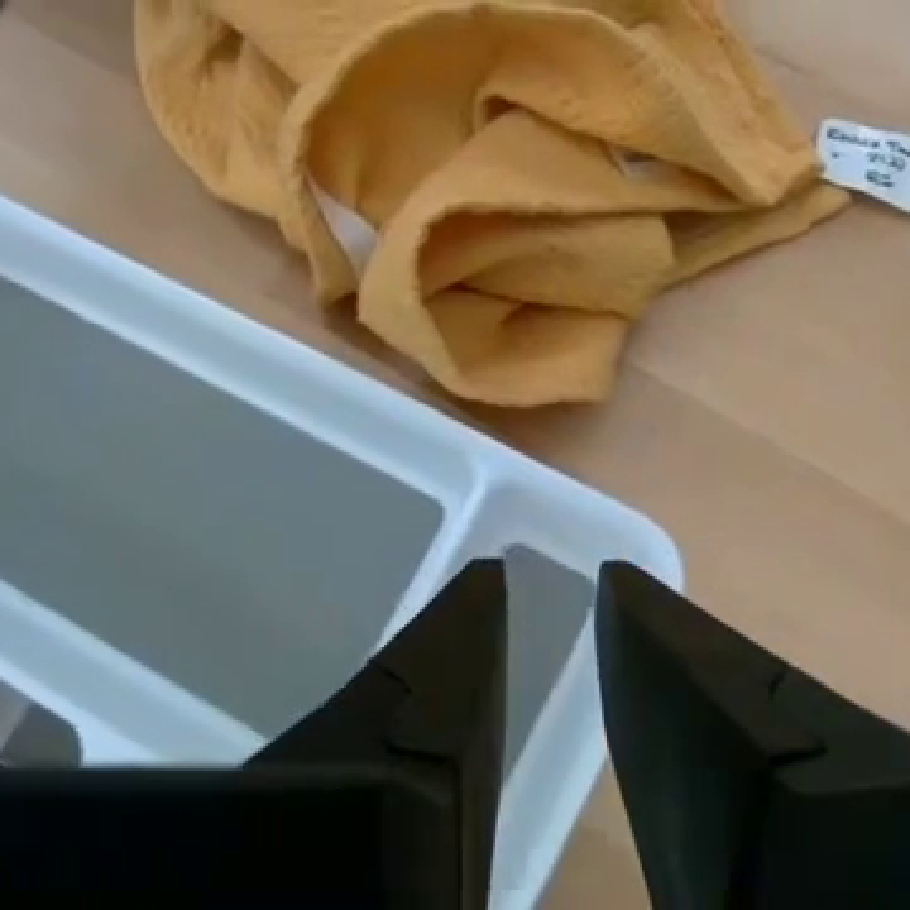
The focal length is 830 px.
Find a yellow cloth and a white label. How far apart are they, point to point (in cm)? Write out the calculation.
Yellow cloth: pixel (448, 112), depth ~ 26.7 cm
White label: pixel (885, 165), depth ~ 30.9 cm
Gap in the image plane ~ 16.3 cm
Depth gap = 30.9 - 26.7 = 4.2 cm
Distance = sqrt(gap in the image plane**2 + depth gap**2) = sqrt(16.3**2 + 4.2**2) = 16.8 cm
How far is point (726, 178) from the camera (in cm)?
27.6
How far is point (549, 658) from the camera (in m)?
0.27
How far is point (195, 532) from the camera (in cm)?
28.8
